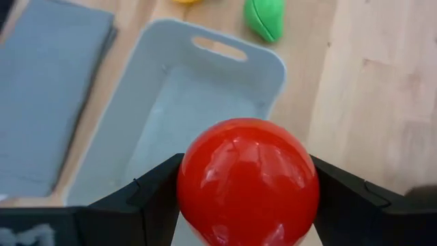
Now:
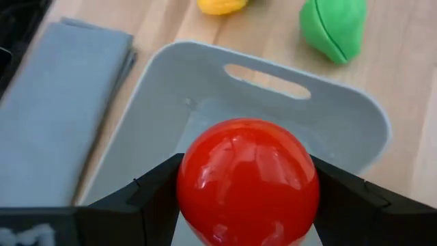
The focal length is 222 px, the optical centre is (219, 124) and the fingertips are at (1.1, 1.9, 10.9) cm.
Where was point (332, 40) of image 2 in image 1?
[264, 26]
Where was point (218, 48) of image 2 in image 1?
[190, 24]
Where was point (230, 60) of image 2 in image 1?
[197, 33]
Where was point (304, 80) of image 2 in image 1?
[243, 46]
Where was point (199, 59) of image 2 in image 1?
[176, 32]
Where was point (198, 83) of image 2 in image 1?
[173, 52]
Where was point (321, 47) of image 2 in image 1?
[258, 30]
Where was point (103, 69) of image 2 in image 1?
[90, 41]
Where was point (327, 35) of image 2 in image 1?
[261, 22]
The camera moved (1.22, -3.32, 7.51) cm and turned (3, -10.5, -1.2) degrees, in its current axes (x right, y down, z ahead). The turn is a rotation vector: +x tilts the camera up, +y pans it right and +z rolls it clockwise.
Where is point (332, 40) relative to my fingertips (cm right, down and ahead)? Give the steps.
Match in image 1: (264, 26)
Lens distortion: small
With the camera's turn undone = (264, 26) rotated by (-3, 10.5, 1.2) degrees = (309, 36)
Shift in x = 309 - 332 = -23 px
Pixels from centre = 309 - 219 = 90 px
Depth = (focal length × move right - pixels from centre × move ahead) / shift = (222 × 1.22 - 90 × 7.51) / (-23) = (270.84 - 675.9) / (-23) = -405.06 / (-23) = 17.6 cm
Right of the camera = (x - centre x) × depth / focal length = (332 - 219) × 17.6 / 222 = 9.0 cm
Down from the camera = (y - centre y) × depth / focal length = (40 - 124) × 17.6 / 222 = -6.7 cm
Offset = (right, down, depth) - fingertips = (9.0, -6.7, 17.6) - (1.1, 1.9, 10.9) = (7.9, -8.6, 6.7) cm
Between the fingers? no
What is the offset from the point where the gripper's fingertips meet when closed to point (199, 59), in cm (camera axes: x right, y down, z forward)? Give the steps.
Match in image 1: (176, 32)
Lens distortion: small
With the camera's turn undone = (176, 32) rotated by (-3, 10.5, 1.2) degrees = (219, 46)
Shift in x = 219 - 199 = 20 px
Pixels from centre = 219 - 219 = 0 px
Depth = (focal length × move right - pixels from centre × move ahead) / shift = (222 × 1.22 - 0 × 7.51) / 20 = (270.84 - 0) / 20 = 270.84 / 20 = 13.5 cm
Right of the camera = (x - centre x) × depth / focal length = (199 - 219) × 13.5 / 222 = -1.2 cm
Down from the camera = (y - centre y) × depth / focal length = (59 - 124) × 13.5 / 222 = -4.0 cm
Offset = (right, down, depth) - fingertips = (-1.2, -4.0, 13.5) - (1.1, 1.9, 10.9) = (-2.3, -5.9, 2.6) cm
Between the fingers? no
